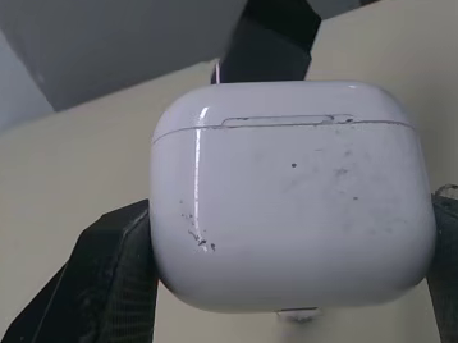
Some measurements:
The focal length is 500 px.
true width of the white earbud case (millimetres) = 49
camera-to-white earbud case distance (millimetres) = 85
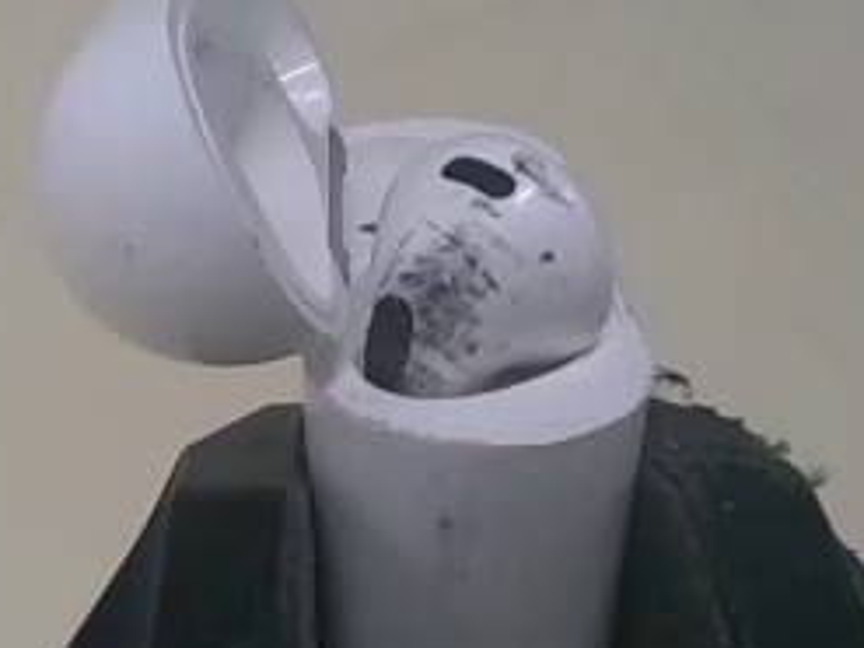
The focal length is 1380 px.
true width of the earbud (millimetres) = 14
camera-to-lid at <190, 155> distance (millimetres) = 72
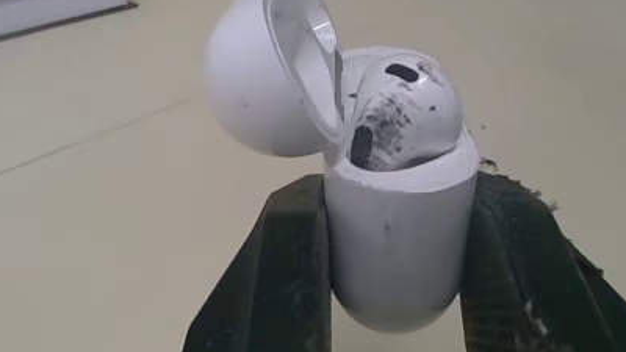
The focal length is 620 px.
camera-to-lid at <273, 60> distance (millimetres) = 71
